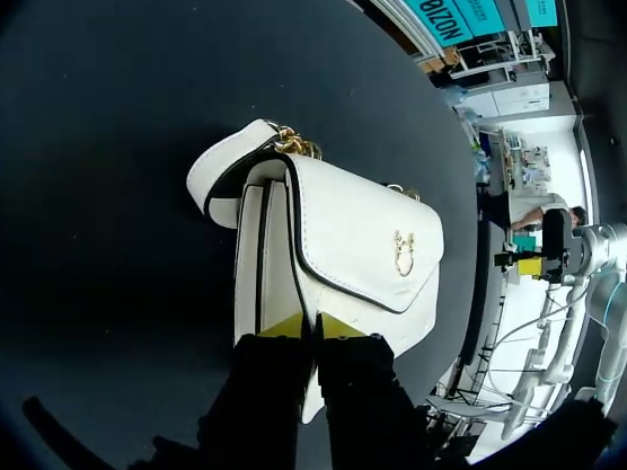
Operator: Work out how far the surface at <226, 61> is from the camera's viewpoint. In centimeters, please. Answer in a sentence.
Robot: The surface at <226, 61> has a depth from the camera of 13 centimeters.
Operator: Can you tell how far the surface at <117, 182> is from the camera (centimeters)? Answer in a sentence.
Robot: The distance between the lens and the surface at <117, 182> is 10 centimeters.
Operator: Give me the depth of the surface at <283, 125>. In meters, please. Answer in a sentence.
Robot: The estimated depth of the surface at <283, 125> from the camera is 0.17 meters.
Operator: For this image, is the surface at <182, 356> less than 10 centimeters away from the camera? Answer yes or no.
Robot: No.
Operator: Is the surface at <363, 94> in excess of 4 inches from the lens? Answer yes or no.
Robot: Yes.
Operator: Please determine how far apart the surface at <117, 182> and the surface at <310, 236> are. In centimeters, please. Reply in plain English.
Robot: Straight-line distance, the surface at <117, 182> to the surface at <310, 236>: 11 centimeters.
